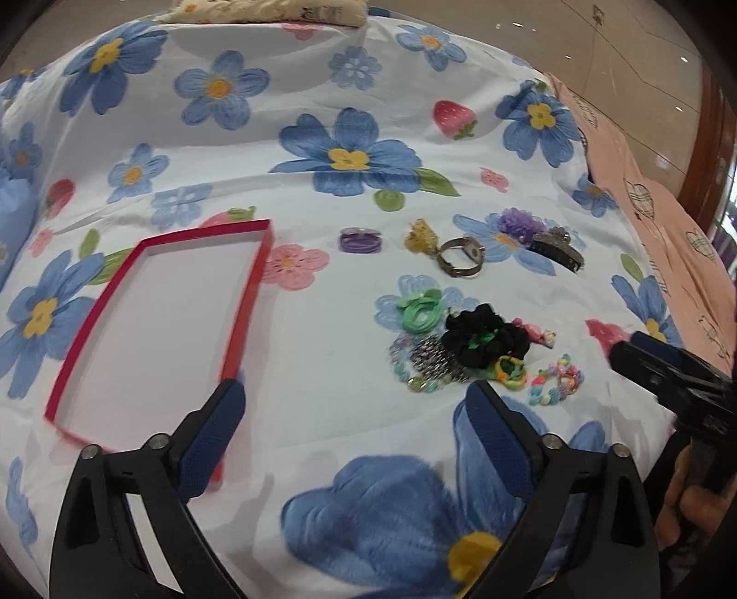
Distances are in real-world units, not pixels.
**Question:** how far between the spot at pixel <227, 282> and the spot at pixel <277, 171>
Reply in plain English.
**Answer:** The distance is about 25.5 cm.

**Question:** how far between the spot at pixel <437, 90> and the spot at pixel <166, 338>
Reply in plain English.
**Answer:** The distance is about 68.3 cm.

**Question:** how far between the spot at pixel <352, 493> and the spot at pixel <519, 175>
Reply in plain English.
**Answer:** The distance is about 69.3 cm.

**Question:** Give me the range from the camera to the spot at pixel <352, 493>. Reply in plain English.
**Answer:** Approximately 13.0 cm.

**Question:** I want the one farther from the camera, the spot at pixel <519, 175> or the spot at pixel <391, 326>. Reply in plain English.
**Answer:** The spot at pixel <519, 175>, it's more distant.

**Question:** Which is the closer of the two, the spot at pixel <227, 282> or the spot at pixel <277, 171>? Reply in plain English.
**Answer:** The spot at pixel <227, 282> sits closer.

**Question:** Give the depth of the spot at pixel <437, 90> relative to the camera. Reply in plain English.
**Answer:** The camera is 48.7 cm from the spot at pixel <437, 90>.

